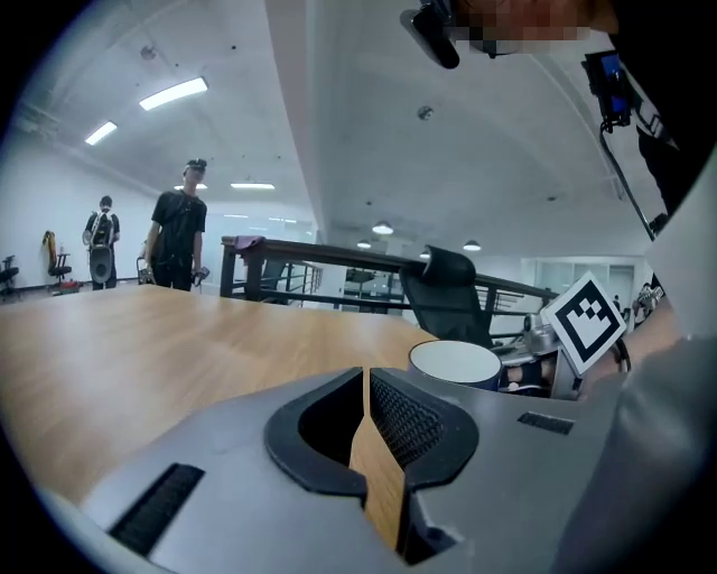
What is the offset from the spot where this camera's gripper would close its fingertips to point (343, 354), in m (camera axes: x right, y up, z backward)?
(-0.044, -0.081, -0.199)

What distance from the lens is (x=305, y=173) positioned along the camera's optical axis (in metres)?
1.947

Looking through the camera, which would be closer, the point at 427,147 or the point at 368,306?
the point at 368,306

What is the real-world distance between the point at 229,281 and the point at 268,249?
0.261 metres

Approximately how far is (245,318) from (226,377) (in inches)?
10.57

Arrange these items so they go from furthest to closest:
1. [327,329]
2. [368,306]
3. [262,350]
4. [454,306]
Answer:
1. [368,306]
2. [454,306]
3. [327,329]
4. [262,350]

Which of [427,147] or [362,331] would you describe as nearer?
[362,331]

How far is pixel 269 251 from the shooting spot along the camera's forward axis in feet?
2.318

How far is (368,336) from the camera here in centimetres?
42.5

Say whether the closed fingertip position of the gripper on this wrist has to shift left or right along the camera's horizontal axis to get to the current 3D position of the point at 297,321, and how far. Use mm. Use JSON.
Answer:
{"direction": "left", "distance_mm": 197}

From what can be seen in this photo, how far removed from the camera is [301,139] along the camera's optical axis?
1336 mm

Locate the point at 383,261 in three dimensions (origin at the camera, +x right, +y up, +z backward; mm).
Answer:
(102, 109, -799)

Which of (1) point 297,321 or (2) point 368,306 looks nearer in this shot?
(1) point 297,321

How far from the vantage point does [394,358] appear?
0.318 metres

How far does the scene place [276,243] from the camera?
708mm

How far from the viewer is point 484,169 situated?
230.0cm

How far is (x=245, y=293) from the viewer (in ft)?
2.293

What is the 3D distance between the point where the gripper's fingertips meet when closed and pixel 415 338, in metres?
0.383

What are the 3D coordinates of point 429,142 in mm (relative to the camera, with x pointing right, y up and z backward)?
(1062, 2246, -2111)

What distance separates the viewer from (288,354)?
10.77 inches

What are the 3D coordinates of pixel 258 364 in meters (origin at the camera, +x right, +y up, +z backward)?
(-0.161, -0.125, -0.224)

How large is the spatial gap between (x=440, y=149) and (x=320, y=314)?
3.149 meters

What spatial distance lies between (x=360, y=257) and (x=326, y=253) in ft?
0.512

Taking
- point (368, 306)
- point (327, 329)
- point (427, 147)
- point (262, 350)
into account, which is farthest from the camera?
point (427, 147)

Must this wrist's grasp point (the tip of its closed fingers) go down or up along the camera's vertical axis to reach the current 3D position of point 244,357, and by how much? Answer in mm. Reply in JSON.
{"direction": "down", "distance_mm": 66}

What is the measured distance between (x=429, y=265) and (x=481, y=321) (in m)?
0.429

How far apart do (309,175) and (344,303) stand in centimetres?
208.8
